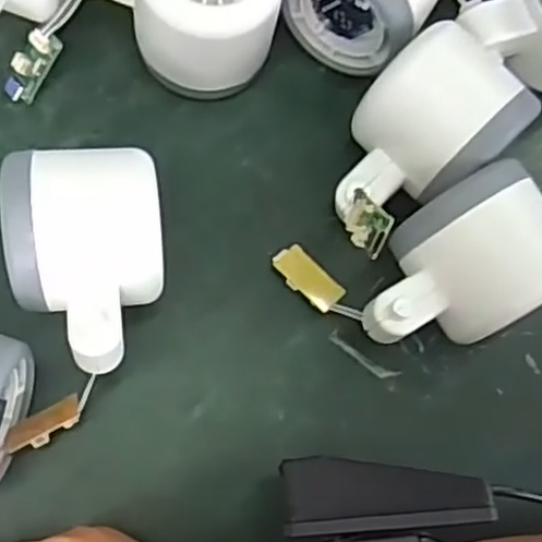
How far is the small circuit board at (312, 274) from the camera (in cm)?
31.4
